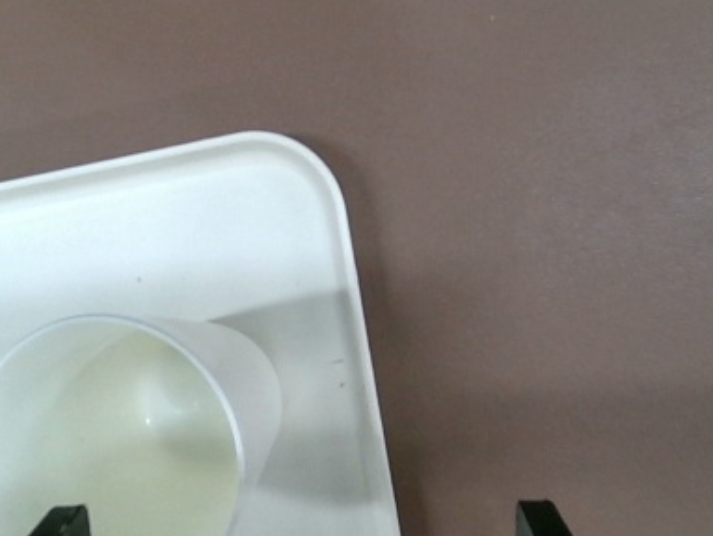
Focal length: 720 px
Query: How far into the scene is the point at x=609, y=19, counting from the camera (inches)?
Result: Approximately 9.7in
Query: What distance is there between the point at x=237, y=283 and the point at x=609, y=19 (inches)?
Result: Approximately 6.3in
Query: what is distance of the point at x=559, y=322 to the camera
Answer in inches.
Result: Approximately 9.9in
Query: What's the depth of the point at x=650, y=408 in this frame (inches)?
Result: Approximately 9.7in
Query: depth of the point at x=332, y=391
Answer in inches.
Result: Approximately 10.2in
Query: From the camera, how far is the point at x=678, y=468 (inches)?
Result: Approximately 9.7in
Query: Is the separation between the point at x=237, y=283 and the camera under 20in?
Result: Yep
